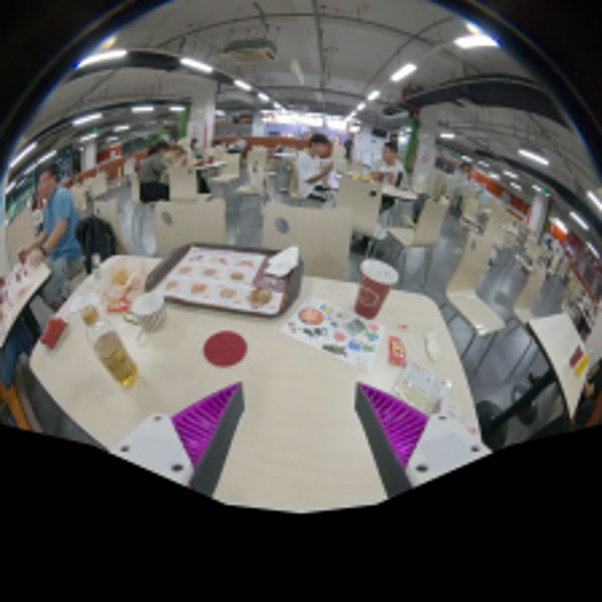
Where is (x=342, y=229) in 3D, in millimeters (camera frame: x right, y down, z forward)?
(156, -271, 876)

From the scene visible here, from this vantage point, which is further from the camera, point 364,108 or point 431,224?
point 364,108

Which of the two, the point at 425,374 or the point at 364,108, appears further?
the point at 364,108

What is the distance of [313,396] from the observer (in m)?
0.390

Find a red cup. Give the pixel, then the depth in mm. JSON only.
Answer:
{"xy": [374, 288], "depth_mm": 501}

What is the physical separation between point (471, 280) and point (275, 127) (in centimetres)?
688.1

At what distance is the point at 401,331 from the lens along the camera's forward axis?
1.771ft

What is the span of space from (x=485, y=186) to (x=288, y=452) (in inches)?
311.99

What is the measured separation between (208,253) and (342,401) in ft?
1.962

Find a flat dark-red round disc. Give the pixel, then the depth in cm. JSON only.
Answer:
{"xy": [227, 348], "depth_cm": 45.0}

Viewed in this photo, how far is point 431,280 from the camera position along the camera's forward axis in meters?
2.227

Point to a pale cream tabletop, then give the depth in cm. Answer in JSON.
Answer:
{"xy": [270, 404], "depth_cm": 36.8}

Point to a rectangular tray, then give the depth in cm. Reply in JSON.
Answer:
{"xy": [216, 278], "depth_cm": 61.3}

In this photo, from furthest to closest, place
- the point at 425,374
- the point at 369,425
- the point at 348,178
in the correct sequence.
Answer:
the point at 348,178
the point at 425,374
the point at 369,425

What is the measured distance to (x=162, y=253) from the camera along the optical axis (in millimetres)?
900

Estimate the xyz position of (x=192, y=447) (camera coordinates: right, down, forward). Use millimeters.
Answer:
(-45, 60, 74)

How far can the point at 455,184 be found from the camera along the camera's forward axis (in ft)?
15.654

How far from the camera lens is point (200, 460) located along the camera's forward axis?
6.4 cm

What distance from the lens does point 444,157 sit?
4.981 meters

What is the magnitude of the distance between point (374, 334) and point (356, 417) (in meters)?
0.218

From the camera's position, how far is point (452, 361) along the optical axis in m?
0.473
